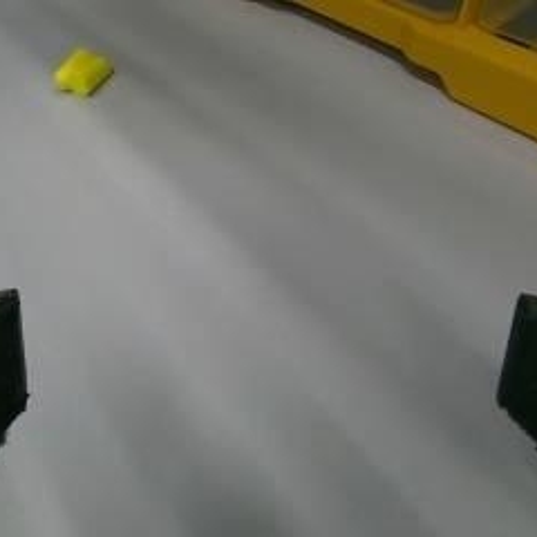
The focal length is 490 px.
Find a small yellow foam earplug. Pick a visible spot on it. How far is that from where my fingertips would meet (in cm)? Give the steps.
Where the fingertips would meet: at (250, 296), depth ≈ 11.2 cm
Small yellow foam earplug: at (86, 70), depth ≈ 24.6 cm
Ahead = object depth - fingertip depth = 24.6 - 11.2 = 13.4 cm
Right of the fingertips ≈ -7.3 cm
Down from the fingertips ≈ -10.7 cm
Straight-line distance = √(ahead² + right² + down²) = √(13.4² + (-7.3)² + (-10.7)²) = 18.6 cm
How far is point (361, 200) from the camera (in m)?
0.18
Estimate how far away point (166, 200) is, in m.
0.20
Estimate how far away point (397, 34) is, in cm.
22.1
